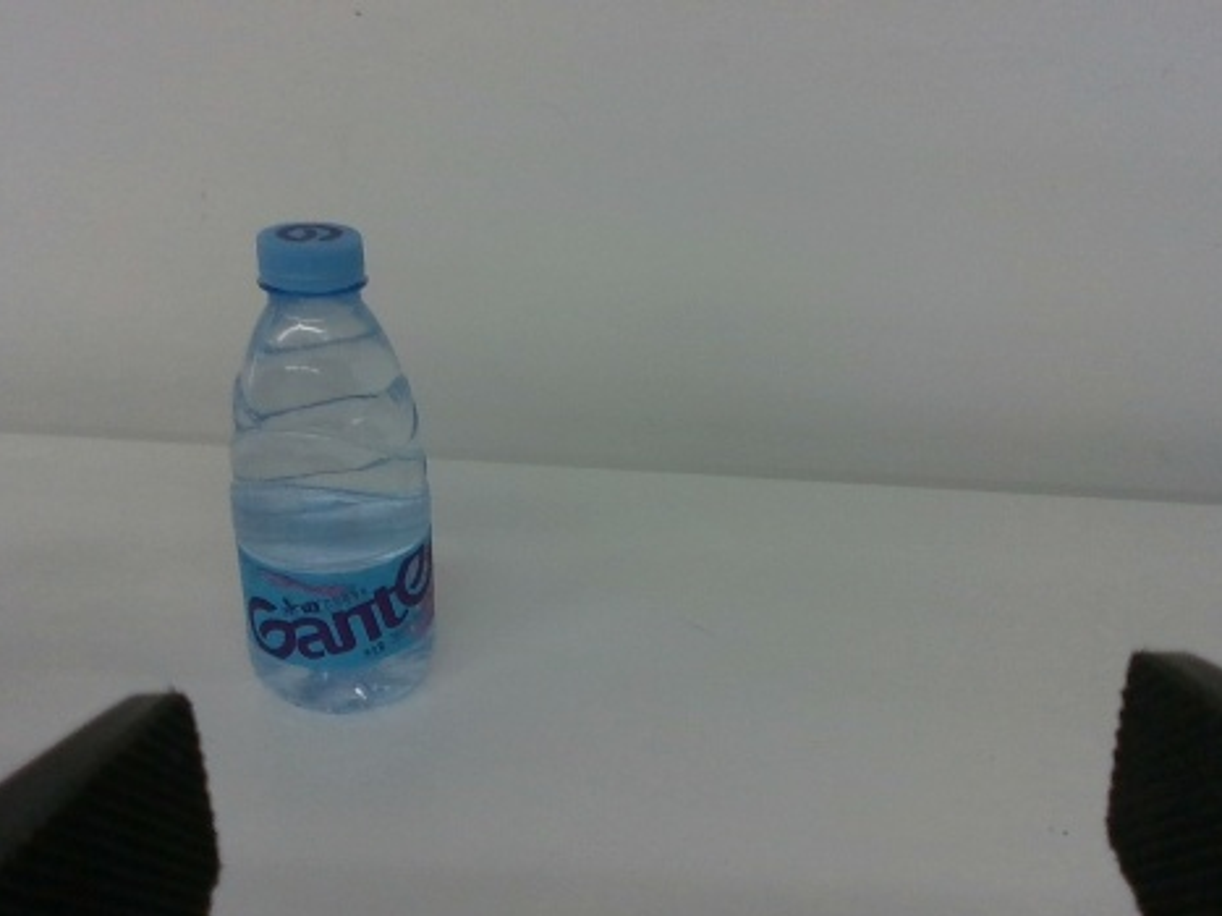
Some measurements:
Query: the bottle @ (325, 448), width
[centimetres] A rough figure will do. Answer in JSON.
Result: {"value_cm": 6}
